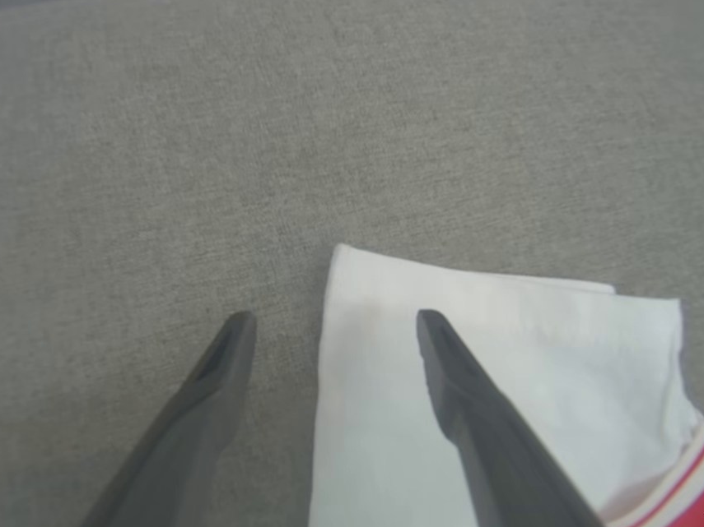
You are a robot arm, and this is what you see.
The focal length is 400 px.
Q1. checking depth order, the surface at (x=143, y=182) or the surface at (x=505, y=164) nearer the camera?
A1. The surface at (x=143, y=182).

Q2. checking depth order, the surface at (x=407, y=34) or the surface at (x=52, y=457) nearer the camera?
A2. The surface at (x=52, y=457).

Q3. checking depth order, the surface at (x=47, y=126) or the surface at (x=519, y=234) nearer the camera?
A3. The surface at (x=47, y=126).

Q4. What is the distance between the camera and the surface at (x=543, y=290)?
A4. 14 centimeters.

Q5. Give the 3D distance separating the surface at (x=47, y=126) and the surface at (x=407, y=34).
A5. 12 centimeters.

